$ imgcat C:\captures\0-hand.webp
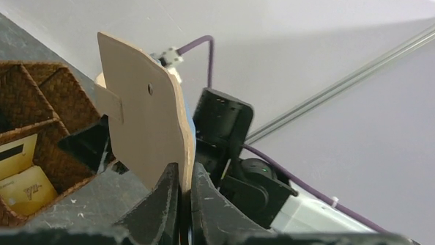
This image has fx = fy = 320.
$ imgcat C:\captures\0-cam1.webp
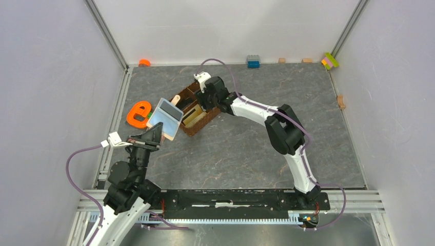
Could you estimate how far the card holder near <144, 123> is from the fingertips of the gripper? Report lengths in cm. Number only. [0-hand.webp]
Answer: 4.8
